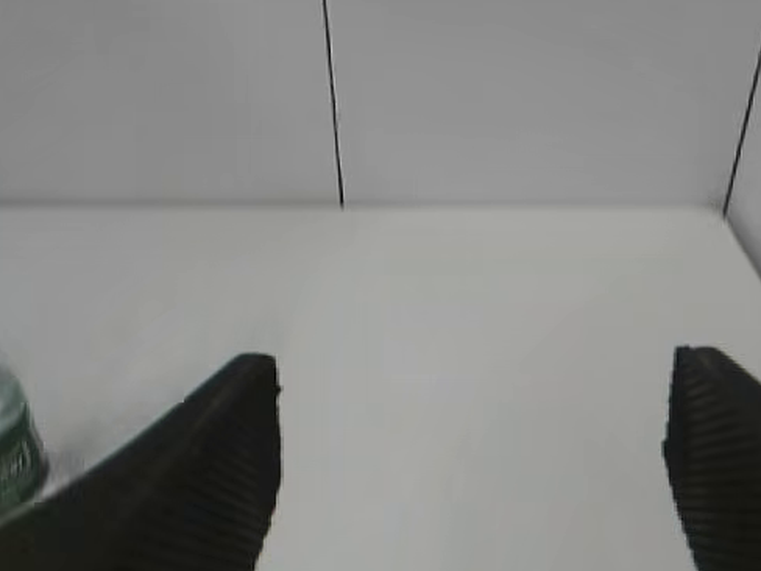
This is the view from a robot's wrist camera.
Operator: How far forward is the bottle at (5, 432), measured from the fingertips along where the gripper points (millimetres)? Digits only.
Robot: 232
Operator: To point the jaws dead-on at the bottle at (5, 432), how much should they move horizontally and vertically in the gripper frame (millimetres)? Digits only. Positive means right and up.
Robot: (-242, -179)
